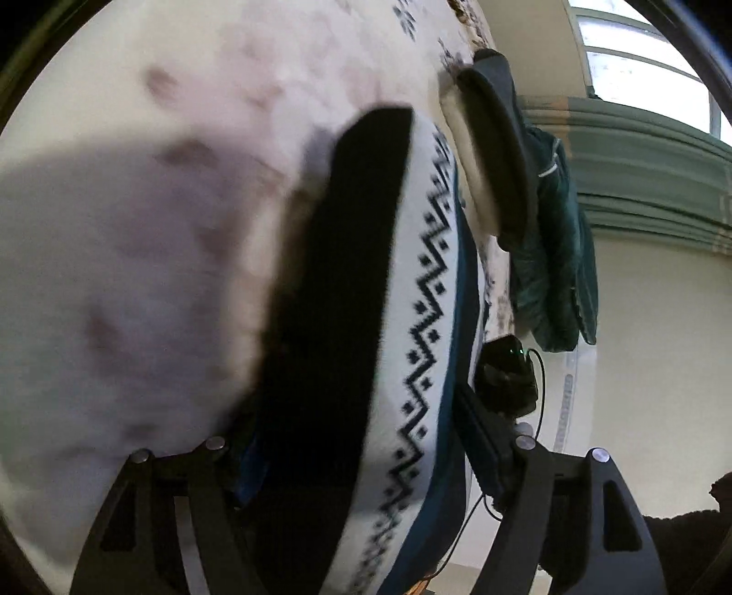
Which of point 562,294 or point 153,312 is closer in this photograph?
point 153,312

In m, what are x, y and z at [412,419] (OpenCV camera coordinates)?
(0.013, 0.030, 0.074)

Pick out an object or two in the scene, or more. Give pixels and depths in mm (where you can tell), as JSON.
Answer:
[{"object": "dark green garment", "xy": [558, 256], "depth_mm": 683}, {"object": "window", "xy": [641, 69]}, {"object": "small knit garment", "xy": [412, 321], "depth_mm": 79}]

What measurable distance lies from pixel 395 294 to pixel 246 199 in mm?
59

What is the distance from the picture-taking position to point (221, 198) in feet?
0.245

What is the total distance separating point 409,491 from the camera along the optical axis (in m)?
0.071

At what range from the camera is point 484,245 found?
1.517ft

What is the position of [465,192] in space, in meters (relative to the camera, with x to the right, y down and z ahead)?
(0.141, -0.171, 0.356)

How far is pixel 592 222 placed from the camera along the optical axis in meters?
1.222

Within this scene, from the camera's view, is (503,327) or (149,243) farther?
(503,327)

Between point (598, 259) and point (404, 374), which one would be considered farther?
point (598, 259)

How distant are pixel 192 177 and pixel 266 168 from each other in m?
0.030

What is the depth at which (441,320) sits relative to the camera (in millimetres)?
84

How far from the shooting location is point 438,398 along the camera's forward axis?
80 millimetres

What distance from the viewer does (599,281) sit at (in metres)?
1.131

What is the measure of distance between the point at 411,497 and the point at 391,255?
73 millimetres

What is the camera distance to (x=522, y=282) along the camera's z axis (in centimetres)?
78.5

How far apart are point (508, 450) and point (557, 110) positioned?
1.538 m
